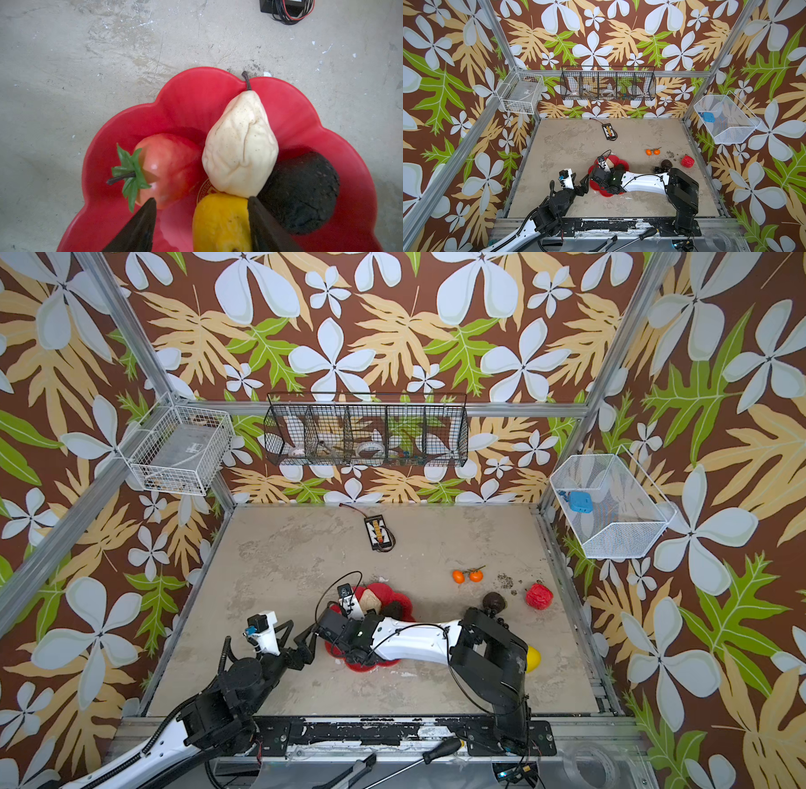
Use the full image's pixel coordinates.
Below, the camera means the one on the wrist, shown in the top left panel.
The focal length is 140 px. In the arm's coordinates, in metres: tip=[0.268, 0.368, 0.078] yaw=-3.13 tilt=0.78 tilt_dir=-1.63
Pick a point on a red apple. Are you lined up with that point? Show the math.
Red apple: at (172, 166)
Going straight down, the gripper lands at: (198, 202)
Gap right in the picture ≈ -0.020 m
Gap up in the picture ≈ 0.024 m
Picture right, in the arm's axes = (cos(yaw), sin(yaw)) = (cos(-3.13), sin(-3.13)) = (-1.000, -0.012)
Picture up, in the arm's axes = (-sin(yaw), cos(yaw)) = (0.012, -1.000)
Move = gap right × picture right + gap up × picture up = -0.020 × (-1.000, -0.012) + 0.024 × (0.012, -1.000) = (0.020, -0.024) m
Target = tip + move = (0.268, 0.368) + (0.020, -0.024) = (0.288, 0.344) m
Distance to move = √(0.020² + (-0.024)²) = 0.031 m
Lined up (within 0.02 m)? 0.031 ≥ 0.02, so no
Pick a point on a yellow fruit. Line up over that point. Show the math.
Yellow fruit: at (220, 222)
Going straight down, the gripper lands at: (198, 202)
Gap right in the picture ≈ 0.013 m
Gap up in the picture ≈ -0.009 m
Picture right, in the arm's axes = (cos(yaw), sin(yaw)) = (cos(-3.13), sin(-3.13)) = (-1.000, -0.012)
Picture up, in the arm's axes = (-sin(yaw), cos(yaw)) = (0.012, -1.000)
Move = gap right × picture right + gap up × picture up = 0.013 × (-1.000, -0.012) + (-0.009) × (0.012, -1.000) = (-0.013, 0.009) m
Target = tip + move = (0.268, 0.368) + (-0.013, 0.009) = (0.255, 0.377) m
Distance to move = √((-0.013)² + 0.009²) = 0.016 m
Already lined up (within 0.02 m)? 0.016 < 0.02, so yes
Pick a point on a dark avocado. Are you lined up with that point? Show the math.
Dark avocado: at (305, 191)
Going straight down, the gripper lands at: (198, 202)
Gap right in the picture ≈ 0.086 m
Gap up in the picture ≈ 0.006 m
Picture right, in the arm's axes = (cos(yaw), sin(yaw)) = (cos(-3.13), sin(-3.13)) = (-1.000, -0.012)
Picture up, in the arm's axes = (-sin(yaw), cos(yaw)) = (0.012, -1.000)
Move = gap right × picture right + gap up × picture up = 0.086 × (-1.000, -0.012) + 0.006 × (0.012, -1.000) = (-0.086, -0.007) m
Target = tip + move = (0.268, 0.368) + (-0.086, -0.007) = (0.182, 0.361) m
Distance to move = √((-0.086)² + (-0.007)²) = 0.086 m
Lined up (within 0.02 m)? 0.086 ≥ 0.02, so no
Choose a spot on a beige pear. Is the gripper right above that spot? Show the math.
Beige pear: at (240, 148)
Going straight down, the gripper lands at: (198, 202)
Gap right in the picture ≈ 0.032 m
Gap up in the picture ≈ 0.037 m
Picture right, in the arm's axes = (cos(yaw), sin(yaw)) = (cos(-3.13), sin(-3.13)) = (-1.000, -0.012)
Picture up, in the arm's axes = (-sin(yaw), cos(yaw)) = (0.012, -1.000)
Move = gap right × picture right + gap up × picture up = 0.032 × (-1.000, -0.012) + 0.037 × (0.012, -1.000) = (-0.032, -0.037) m
Target = tip + move = (0.268, 0.368) + (-0.032, -0.037) = (0.236, 0.331) m
Distance to move = √((-0.032)² + (-0.037)²) = 0.049 m
Lined up (within 0.02 m)? 0.049 ≥ 0.02, so no
